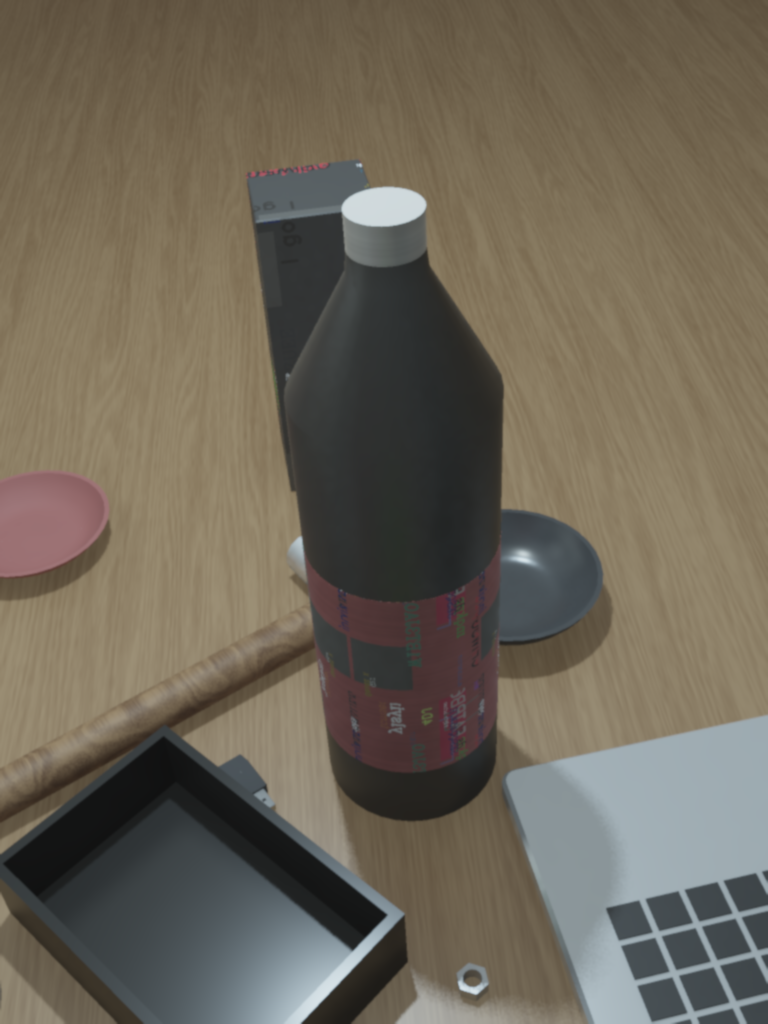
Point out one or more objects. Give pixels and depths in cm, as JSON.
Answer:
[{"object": "bowl", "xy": [47, 520], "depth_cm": 77.8}, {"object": "nut", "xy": [476, 973], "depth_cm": 52.8}]

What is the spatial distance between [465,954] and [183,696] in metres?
0.20

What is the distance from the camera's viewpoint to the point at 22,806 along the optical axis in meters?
0.60

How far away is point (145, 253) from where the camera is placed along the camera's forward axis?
41.59 inches

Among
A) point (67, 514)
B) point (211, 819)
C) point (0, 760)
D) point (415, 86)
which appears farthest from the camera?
point (415, 86)

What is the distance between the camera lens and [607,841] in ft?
1.86

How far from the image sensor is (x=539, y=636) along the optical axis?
0.65 meters

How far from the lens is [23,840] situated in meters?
0.55

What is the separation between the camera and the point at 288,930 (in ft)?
1.80

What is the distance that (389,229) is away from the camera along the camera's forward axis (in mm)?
414

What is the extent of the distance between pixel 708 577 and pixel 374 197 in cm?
37.9

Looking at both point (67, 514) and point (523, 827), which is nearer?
point (523, 827)

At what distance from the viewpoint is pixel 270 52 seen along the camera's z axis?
142.1 centimetres

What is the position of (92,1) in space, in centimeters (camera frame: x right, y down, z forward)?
(-39.3, -68.8, 160.0)

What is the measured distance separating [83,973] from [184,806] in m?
0.11

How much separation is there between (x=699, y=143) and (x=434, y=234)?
31.3 centimetres

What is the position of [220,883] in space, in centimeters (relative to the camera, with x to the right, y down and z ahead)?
(-7.8, 17.8, 56.9)

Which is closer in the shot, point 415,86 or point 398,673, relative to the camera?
point 398,673
